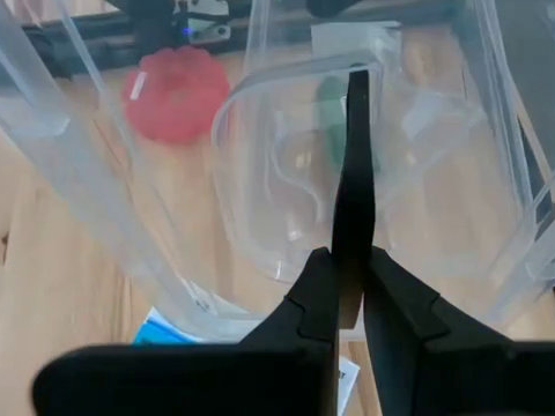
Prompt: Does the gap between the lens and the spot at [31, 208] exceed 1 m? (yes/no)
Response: no

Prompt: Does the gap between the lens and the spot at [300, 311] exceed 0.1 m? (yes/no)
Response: no

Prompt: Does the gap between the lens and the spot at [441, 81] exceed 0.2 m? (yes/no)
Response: yes

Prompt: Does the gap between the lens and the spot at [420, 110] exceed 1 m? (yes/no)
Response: no

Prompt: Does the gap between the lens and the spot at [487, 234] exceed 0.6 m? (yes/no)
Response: no

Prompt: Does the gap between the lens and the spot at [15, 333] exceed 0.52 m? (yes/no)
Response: no

